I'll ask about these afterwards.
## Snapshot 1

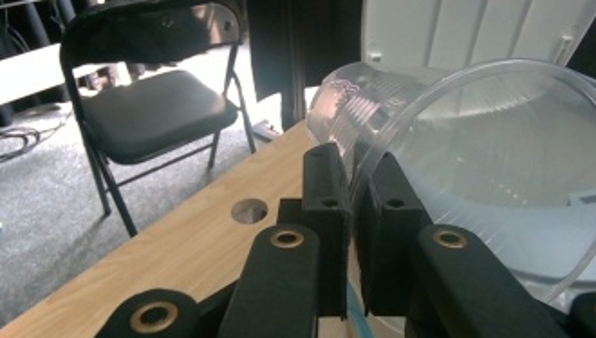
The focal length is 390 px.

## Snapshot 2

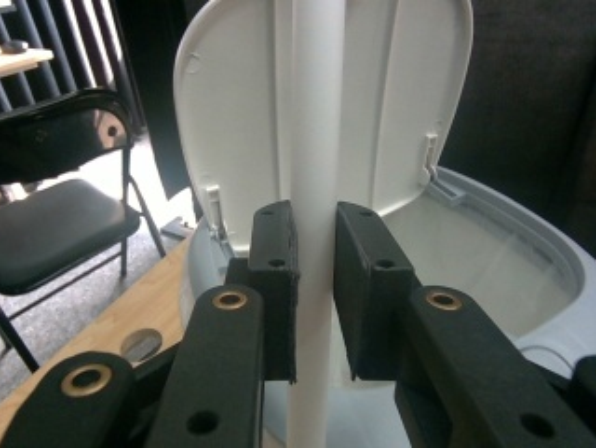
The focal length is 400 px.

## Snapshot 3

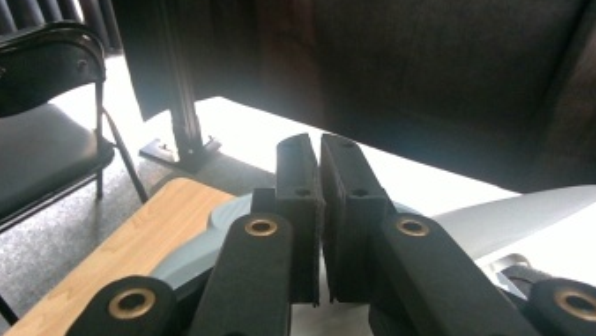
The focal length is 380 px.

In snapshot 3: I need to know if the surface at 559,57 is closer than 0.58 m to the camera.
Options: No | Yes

No

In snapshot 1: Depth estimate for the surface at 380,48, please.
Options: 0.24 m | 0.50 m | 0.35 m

0.24 m

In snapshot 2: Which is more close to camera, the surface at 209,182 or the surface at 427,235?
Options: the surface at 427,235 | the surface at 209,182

the surface at 209,182

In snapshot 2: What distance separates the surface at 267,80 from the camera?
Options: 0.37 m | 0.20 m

0.20 m

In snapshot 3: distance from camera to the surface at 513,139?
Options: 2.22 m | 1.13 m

1.13 m

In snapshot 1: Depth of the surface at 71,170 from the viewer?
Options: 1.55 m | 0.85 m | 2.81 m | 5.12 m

1.55 m

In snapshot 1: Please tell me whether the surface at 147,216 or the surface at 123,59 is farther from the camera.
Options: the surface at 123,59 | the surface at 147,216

the surface at 147,216

